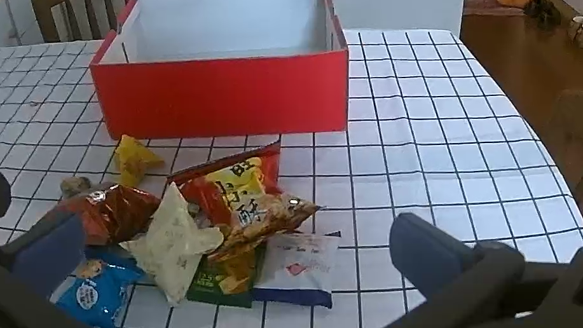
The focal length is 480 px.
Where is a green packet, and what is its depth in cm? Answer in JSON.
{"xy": [219, 283], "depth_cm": 37.3}
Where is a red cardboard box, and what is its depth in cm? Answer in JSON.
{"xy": [247, 70], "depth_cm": 49.0}
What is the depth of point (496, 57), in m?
2.11
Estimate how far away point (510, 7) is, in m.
2.50
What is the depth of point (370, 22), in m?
1.46
